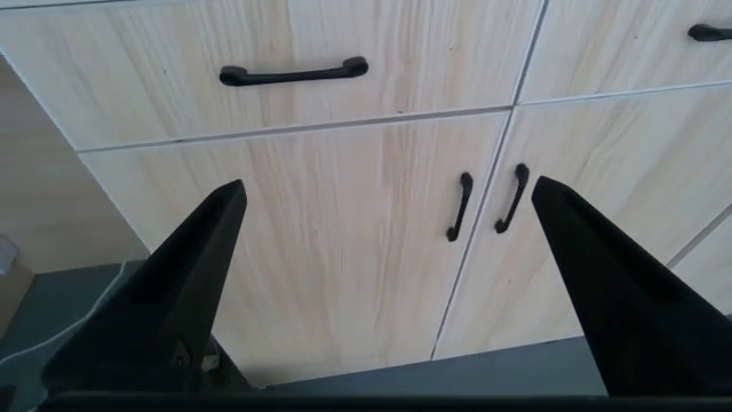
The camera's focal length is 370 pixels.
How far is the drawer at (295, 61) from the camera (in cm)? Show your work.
Real size ≈ 44.6 cm
Endpoints: (25, 80), (527, 46)
Size in the image = √((527 - 25)² + (80 - 46)²) = 503 px
Distance from the camera = focal length · real size / size in the image = 370 · 44.6 / 503 = 32.8 cm
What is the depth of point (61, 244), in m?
1.075
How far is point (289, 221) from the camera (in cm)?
49.3
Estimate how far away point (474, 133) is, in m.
0.421
